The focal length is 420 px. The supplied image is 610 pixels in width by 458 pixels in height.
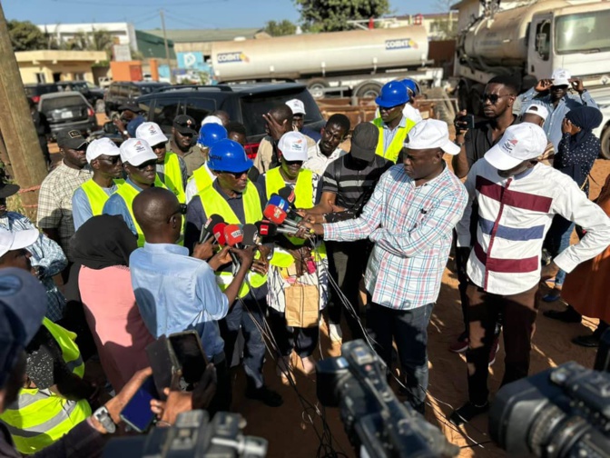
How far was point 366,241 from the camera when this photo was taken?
3631 millimetres

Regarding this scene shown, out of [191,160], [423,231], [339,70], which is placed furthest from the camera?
[339,70]

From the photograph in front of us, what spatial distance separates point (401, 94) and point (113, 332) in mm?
3248

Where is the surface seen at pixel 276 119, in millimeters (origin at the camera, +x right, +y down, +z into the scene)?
(-312, -1192, 4566)

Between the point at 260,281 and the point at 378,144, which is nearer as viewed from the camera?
the point at 260,281

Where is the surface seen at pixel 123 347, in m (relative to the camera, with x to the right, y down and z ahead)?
(-1.02, 0.67, 2.37)

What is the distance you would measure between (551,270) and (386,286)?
1.02 m

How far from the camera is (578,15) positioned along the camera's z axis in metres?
8.65

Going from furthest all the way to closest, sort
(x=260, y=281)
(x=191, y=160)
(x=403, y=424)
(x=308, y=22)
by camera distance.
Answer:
(x=308, y=22), (x=191, y=160), (x=260, y=281), (x=403, y=424)

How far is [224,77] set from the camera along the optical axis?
1759 centimetres

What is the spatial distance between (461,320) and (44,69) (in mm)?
38062

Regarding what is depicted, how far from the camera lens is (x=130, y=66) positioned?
35.7 m

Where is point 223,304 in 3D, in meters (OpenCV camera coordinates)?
(-0.42, 0.39, 2.16)

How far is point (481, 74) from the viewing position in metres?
14.2

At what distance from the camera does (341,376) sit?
1.22 m

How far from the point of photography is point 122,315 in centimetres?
230

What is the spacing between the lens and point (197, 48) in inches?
2144

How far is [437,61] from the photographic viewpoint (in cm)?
2830

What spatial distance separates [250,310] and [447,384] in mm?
1734

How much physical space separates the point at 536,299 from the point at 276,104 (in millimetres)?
5002

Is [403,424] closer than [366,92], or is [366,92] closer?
[403,424]

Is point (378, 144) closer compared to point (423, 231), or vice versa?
point (423, 231)

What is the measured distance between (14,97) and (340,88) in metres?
13.8
